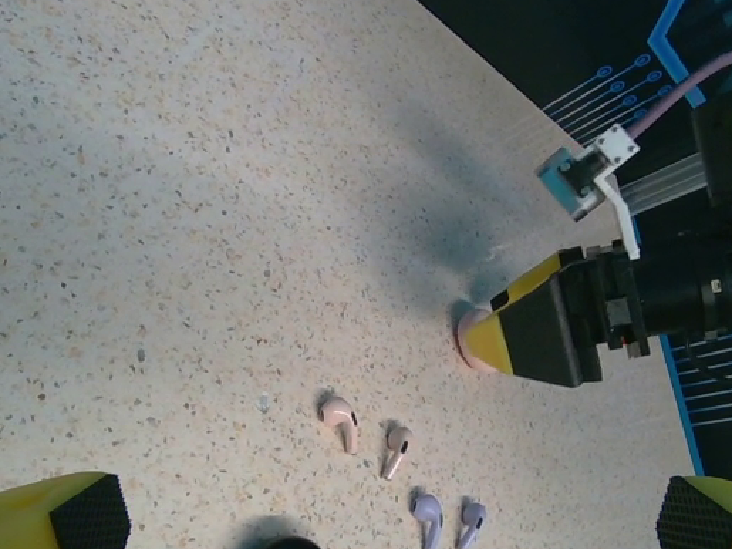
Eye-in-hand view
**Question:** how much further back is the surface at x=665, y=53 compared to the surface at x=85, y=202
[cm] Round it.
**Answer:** 40 centimeters

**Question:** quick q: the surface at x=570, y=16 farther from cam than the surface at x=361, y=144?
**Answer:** yes

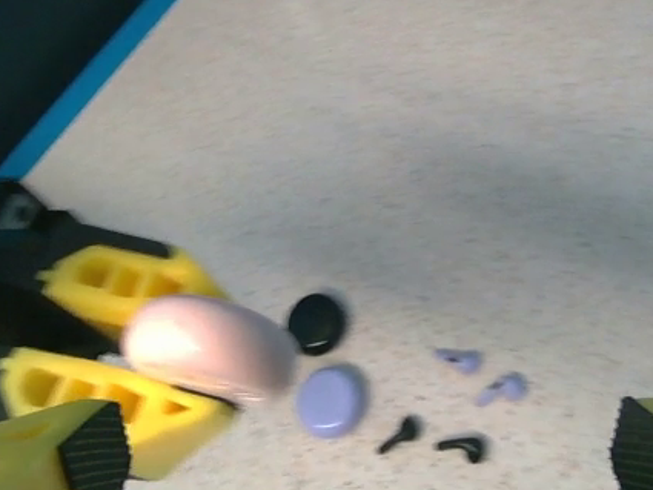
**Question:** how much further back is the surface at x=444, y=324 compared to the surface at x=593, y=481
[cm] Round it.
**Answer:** 8 centimeters

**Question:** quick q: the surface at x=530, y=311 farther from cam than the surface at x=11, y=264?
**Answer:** yes

